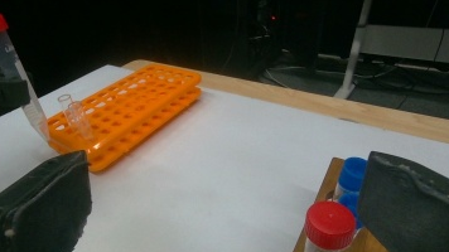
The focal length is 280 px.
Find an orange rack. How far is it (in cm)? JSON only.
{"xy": [135, 105], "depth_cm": 40.4}
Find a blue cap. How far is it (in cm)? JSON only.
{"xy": [353, 168], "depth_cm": 15.6}
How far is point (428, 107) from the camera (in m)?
1.43
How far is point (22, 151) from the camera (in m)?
0.42
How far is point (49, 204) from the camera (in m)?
0.07
